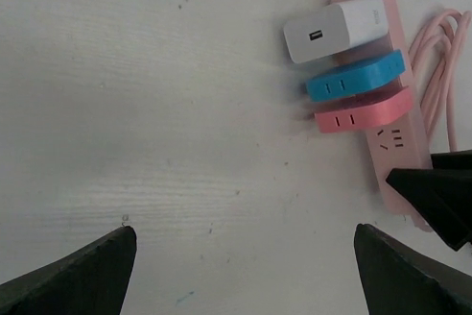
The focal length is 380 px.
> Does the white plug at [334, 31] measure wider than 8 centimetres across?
Nope.
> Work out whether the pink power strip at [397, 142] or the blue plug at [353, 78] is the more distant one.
The pink power strip.
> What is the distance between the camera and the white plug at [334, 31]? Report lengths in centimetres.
It's roughly 25.6 centimetres from the lens.
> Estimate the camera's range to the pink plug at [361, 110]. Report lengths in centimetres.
27.2 centimetres or so.
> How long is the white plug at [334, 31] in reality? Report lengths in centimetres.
7.6 centimetres, roughly.
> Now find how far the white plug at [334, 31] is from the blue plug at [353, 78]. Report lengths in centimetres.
I'd say 3.5 centimetres.
